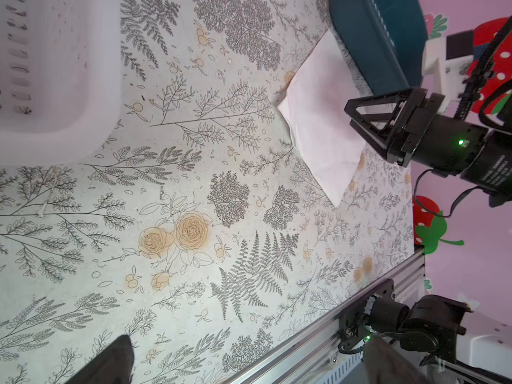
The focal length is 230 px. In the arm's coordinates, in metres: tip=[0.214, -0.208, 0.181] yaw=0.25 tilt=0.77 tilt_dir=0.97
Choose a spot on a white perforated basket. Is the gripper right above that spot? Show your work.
White perforated basket: pixel (23, 75)
Going straight down, the gripper lands at: (145, 271)
Offset right in the picture ≈ -0.088 m
Offset up in the picture ≈ 0.152 m
Picture right, in the arm's axes = (cos(yaw), sin(yaw)) = (cos(0.25), sin(0.25)) = (0.969, 0.247)
Picture up, in the arm's axes = (-sin(yaw), cos(yaw)) = (-0.247, 0.969)
Move = offset right * picture right + offset up * picture up = -0.088 * (0.969, 0.247) + 0.152 * (-0.247, 0.969) = (-0.123, 0.126) m
Goal = tip + move = (0.214, -0.208) + (-0.123, 0.126) = (0.091, -0.082) m
Distance to move = sqrt((-0.123)^2 + 0.126^2) = 0.176 m
Lined up (within 0.02 m)? 0.176 >= 0.02, so no
